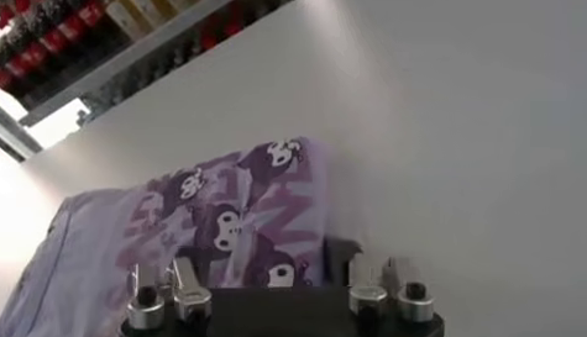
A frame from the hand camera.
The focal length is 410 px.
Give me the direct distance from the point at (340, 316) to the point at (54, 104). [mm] Somewhere around 1232 millimetres.
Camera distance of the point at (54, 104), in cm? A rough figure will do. About 113 centimetres from the camera.
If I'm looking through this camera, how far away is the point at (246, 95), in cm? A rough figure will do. 40 centimetres or so.
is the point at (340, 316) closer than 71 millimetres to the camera no
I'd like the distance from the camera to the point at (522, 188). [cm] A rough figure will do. Looks like 21 centimetres.
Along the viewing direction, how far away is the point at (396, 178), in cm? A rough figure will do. Looks like 25 centimetres.
